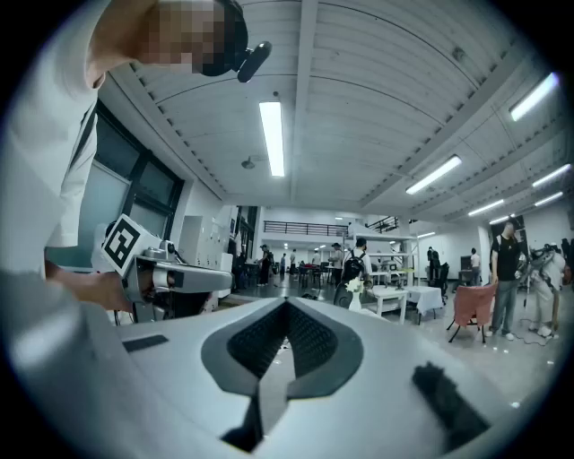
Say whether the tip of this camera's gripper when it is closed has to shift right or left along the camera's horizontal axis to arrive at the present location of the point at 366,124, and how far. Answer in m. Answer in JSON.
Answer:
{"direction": "right", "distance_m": 0.916}

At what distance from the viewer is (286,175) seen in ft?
7.561

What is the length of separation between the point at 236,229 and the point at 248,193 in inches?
44.60

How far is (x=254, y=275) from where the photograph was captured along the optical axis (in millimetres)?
3504

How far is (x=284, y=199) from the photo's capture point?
290.4 cm

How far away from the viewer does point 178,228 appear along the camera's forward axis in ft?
5.403

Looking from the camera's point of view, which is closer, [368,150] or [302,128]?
[302,128]

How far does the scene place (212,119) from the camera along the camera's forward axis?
1.207 meters

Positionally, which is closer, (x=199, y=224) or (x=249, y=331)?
(x=249, y=331)

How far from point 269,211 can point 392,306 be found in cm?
396.2

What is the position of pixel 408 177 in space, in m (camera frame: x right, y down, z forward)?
(2.134, -0.964, 1.908)

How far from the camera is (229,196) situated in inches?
112.34

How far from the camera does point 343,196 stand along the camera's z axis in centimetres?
293.7

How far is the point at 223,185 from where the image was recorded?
2602 millimetres

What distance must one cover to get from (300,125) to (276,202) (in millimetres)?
1764

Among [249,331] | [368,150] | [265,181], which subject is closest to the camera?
[249,331]

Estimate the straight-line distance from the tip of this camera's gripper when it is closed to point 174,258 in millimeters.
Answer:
226

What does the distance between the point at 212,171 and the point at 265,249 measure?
2175 millimetres

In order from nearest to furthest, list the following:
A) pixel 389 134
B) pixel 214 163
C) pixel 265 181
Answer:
pixel 389 134 < pixel 214 163 < pixel 265 181

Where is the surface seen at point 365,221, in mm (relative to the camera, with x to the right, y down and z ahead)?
(2144, -244, 3646)

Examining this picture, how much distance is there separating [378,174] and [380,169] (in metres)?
0.125

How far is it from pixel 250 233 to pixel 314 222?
197.6 centimetres

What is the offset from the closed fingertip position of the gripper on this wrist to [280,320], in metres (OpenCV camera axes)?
(-0.003, 0.019, -0.013)

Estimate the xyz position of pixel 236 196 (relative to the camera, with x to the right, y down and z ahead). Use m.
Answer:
(-1.286, -0.763, 2.862)

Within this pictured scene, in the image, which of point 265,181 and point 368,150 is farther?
point 265,181

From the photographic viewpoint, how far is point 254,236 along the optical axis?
3605 mm

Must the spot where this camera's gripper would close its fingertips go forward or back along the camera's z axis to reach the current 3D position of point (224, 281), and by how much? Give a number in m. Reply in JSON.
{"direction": "forward", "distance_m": 0.067}
